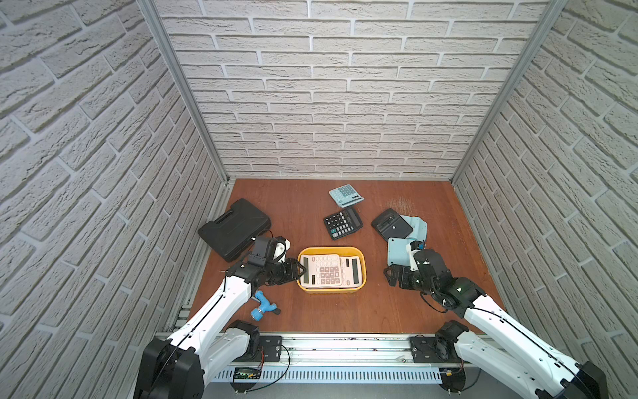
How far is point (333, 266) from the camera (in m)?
0.879
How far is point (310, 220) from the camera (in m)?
1.072
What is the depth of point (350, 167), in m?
1.220
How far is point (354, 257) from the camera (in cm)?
91.6
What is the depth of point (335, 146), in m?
1.124
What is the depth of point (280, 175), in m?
1.260
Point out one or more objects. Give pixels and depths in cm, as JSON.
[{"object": "small teal calculator", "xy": [345, 195], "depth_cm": 113.7}, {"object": "black calculator face up", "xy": [342, 223], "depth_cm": 103.6}, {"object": "large black case", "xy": [225, 232], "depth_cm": 96.5}]
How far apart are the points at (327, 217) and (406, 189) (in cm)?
43.1
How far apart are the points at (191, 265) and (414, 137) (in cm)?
109.9
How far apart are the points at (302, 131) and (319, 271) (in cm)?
60.1
